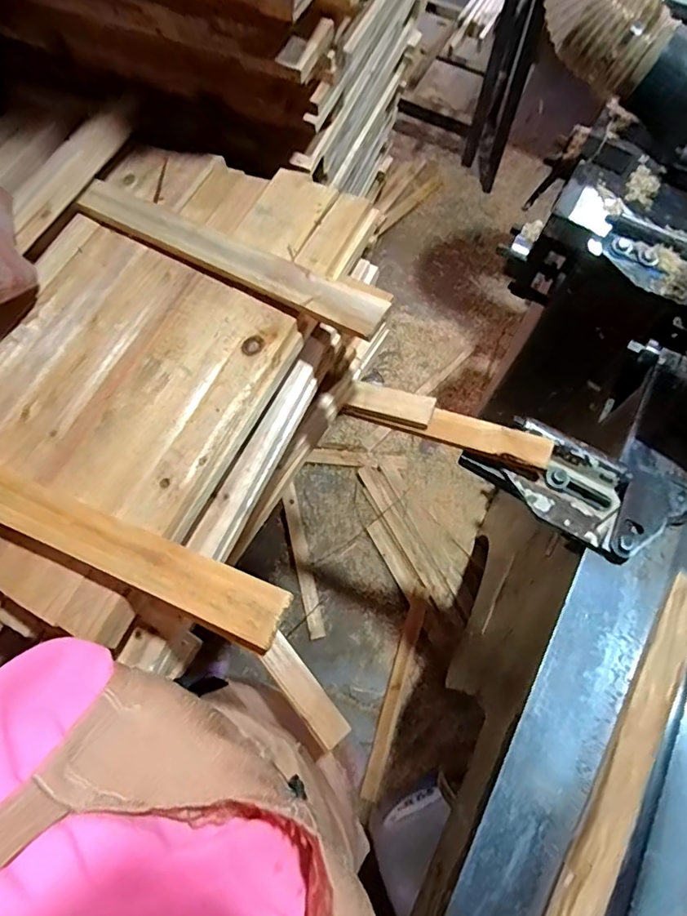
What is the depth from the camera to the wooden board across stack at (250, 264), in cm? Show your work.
Opposite edges: (78, 201), (383, 320)
True size across the line of sight: about 33.8 cm
Size in the image = sqrt((383 - 78)^2 + (320 - 201)^2) = 327 px
Focal length: about 510 px
Distance = focal length * true size / size in the image = 510 * 33.8 / 327 = 52.7 cm
